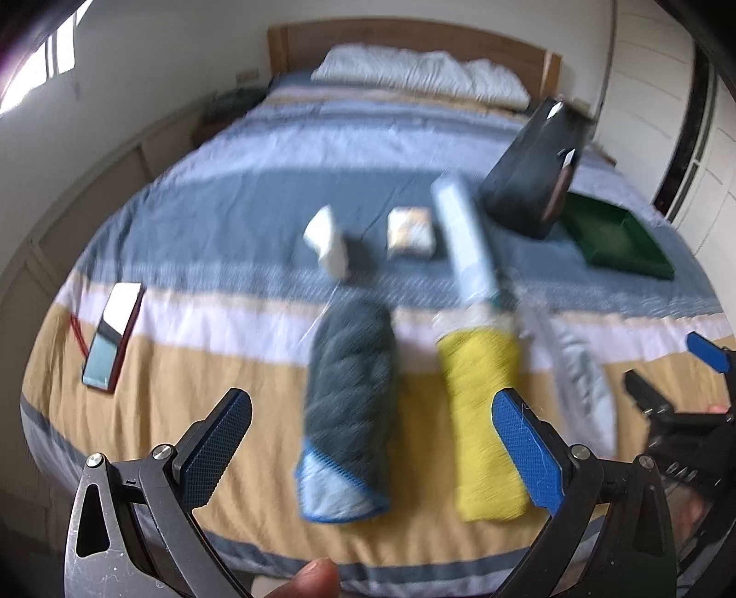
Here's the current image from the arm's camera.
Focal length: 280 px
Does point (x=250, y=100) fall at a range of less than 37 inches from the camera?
No.
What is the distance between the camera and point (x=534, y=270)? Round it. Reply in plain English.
Approximately 14 inches.
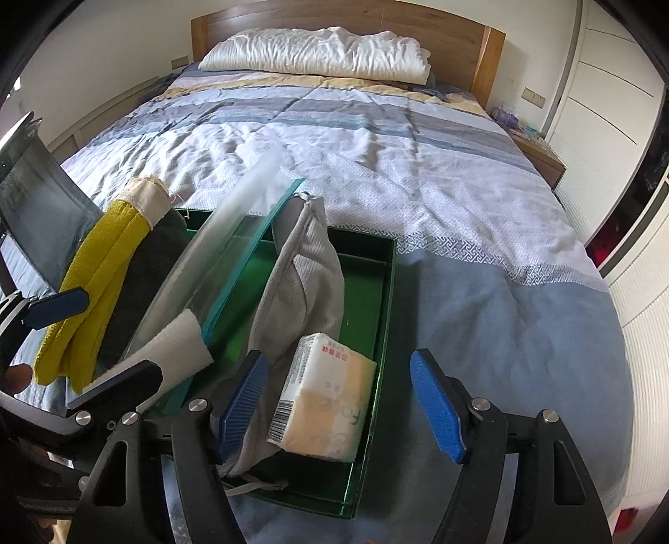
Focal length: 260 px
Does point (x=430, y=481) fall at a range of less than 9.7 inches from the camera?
Yes.
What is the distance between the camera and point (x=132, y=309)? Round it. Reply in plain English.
Approximately 6 inches.
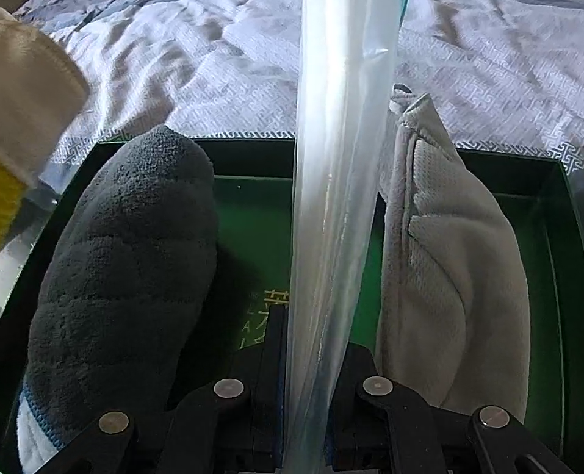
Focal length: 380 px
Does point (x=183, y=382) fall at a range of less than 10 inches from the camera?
Yes.
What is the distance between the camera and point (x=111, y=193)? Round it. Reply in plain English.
Approximately 6 inches.
